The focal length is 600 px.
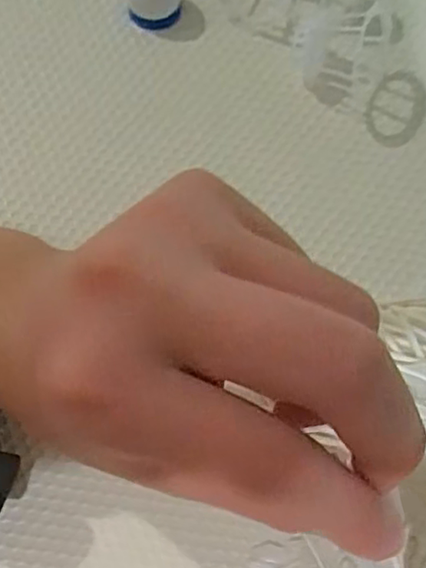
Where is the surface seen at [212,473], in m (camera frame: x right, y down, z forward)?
(0.000, 0.041, 0.123)

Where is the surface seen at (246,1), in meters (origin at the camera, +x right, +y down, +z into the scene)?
(0.016, -0.136, 0.348)

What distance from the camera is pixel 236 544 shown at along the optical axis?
0.744 ft

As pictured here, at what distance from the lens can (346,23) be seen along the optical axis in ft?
1.09

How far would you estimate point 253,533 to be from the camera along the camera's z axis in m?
0.23

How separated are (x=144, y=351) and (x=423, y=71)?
0.26 m

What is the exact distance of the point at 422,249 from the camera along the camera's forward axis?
287 mm

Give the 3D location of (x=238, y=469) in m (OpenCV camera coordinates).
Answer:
(0.005, 0.040, 0.122)

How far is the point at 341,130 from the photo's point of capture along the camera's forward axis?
1.038 ft

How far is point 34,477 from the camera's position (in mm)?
239

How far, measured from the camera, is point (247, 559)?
0.22 metres

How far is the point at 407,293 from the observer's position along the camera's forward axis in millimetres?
276

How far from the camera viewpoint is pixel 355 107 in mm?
320
